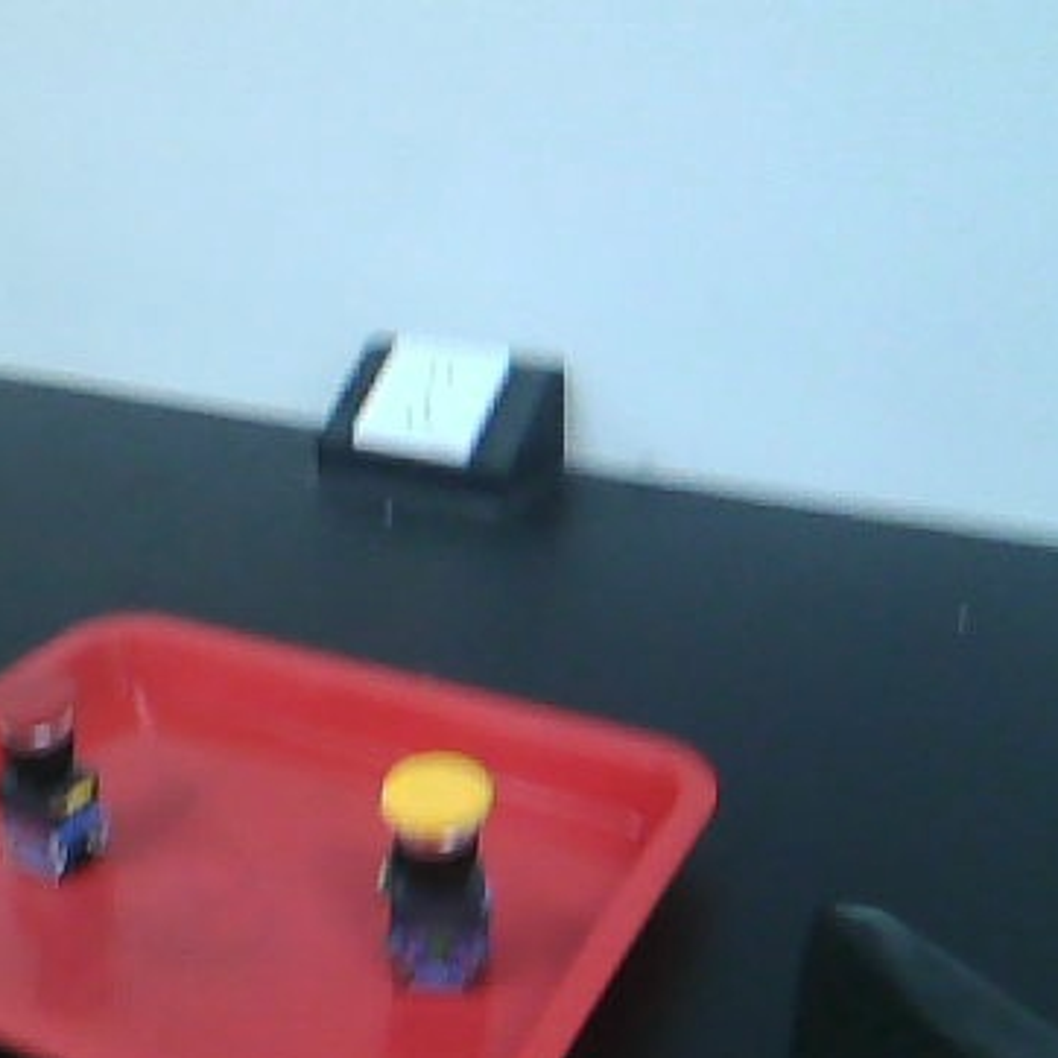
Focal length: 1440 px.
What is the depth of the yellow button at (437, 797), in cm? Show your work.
Physical span ≈ 3.8 cm
Edge pixels: (381, 797), (492, 797)
Span in pixels = 492 - 381 = 111 px
Distance = focal length · physical span / span in pixels = 1440 · 3.8 / 111 = 49.3 cm
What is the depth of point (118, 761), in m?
0.670
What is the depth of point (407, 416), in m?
0.957
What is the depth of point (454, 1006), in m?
0.509
